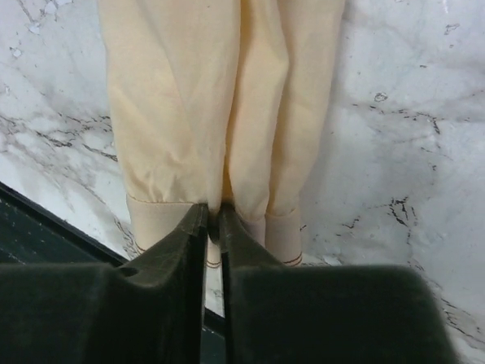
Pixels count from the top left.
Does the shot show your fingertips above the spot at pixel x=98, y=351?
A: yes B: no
A

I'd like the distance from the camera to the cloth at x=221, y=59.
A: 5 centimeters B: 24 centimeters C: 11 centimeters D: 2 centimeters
C

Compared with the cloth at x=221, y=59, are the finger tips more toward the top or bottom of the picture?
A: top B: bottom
B

